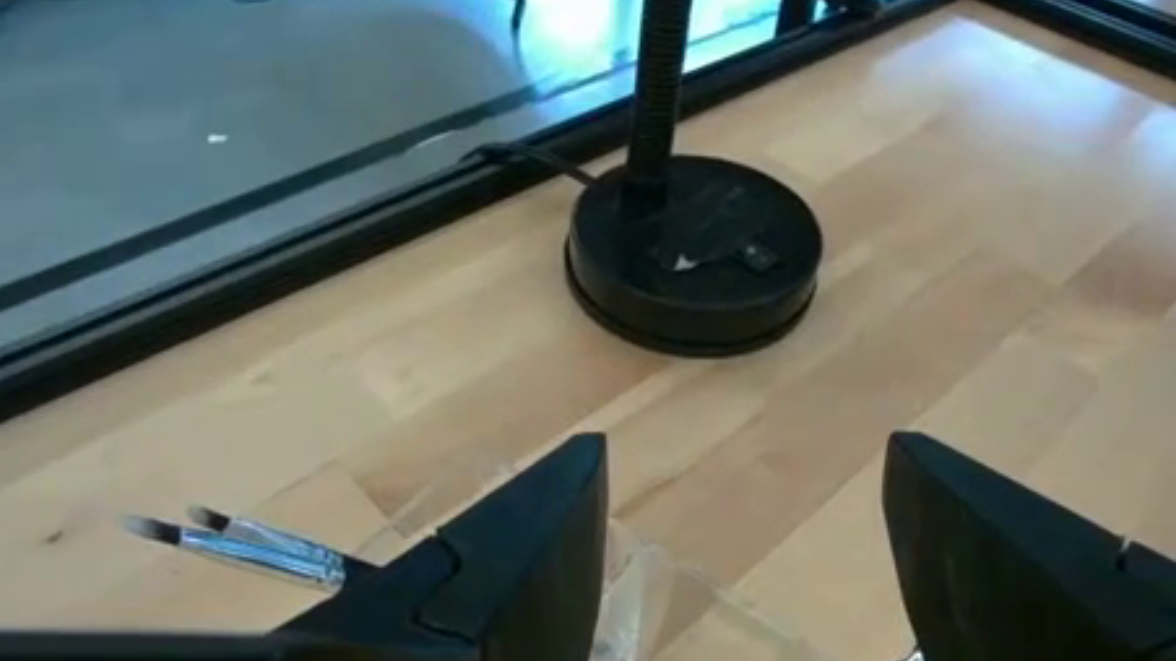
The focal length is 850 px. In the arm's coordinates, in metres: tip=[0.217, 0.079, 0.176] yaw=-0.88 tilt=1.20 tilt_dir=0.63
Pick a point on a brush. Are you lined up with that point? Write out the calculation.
Brush: at (261, 558)
Where the gripper would land, going straight down: below the picture
Error right in the picture ≈ -0.088 m
Error up in the picture ≈ 0.041 m
Picture right, in the arm's axes = (cos(yaw), sin(yaw)) = (cos(-0.88), sin(-0.88)) = (0.637, -0.771)
Picture up, in the arm's axes = (-sin(yaw), cos(yaw)) = (0.771, 0.637)
Move = error right * picture right + error up * picture up = -0.088 * (0.637, -0.771) + 0.041 * (0.771, 0.637) = (-0.024, 0.094) m
New position = tip + move = (0.217, 0.079) + (-0.024, 0.094) = (0.193, 0.173) m
Distance to move = sqrt((-0.024)^2 + 0.094^2) = 0.097 m
Lined up (within 0.02 m)? 0.097 >= 0.02, so no
